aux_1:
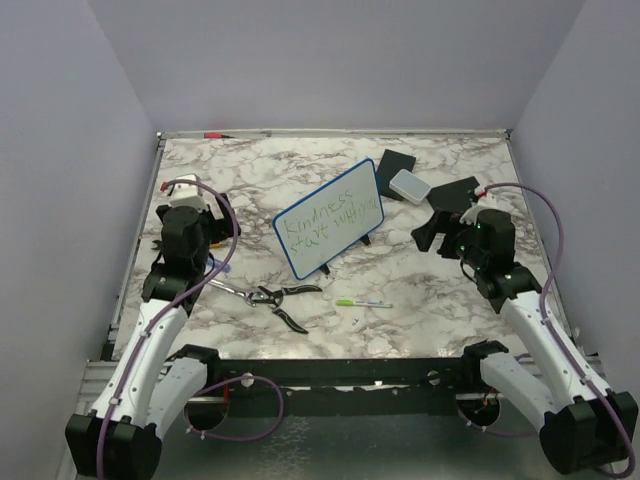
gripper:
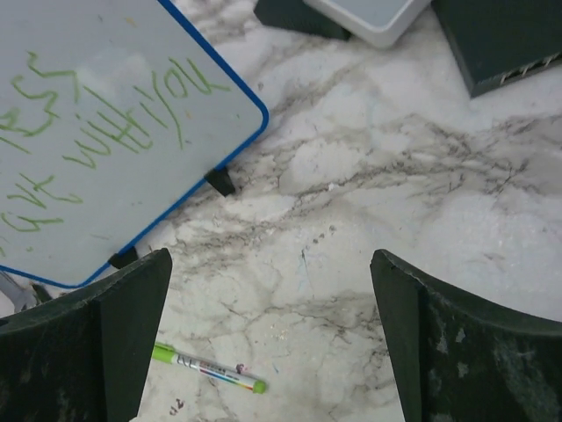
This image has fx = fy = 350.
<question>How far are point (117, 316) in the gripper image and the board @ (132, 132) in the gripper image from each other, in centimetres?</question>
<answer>22 centimetres.</answer>
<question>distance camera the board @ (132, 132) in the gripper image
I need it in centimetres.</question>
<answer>28 centimetres.</answer>
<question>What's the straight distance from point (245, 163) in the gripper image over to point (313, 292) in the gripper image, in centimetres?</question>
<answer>14 centimetres.</answer>
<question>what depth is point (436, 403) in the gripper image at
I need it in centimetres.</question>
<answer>8 centimetres.</answer>
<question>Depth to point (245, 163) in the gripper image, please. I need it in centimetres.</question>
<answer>35 centimetres.</answer>
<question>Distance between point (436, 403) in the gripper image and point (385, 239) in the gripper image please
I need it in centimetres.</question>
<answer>20 centimetres.</answer>
